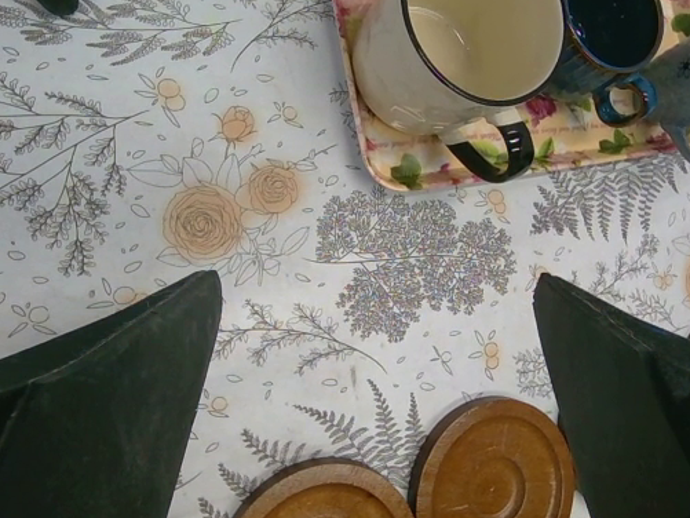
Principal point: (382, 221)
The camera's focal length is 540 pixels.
- In meters, what are the coordinates of the shiny black curved handle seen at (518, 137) in a camera-aligned frame (x right, y down, z forward) whose origin is the gripper's fingertip point?
= (0.066, -0.058, 0.110)
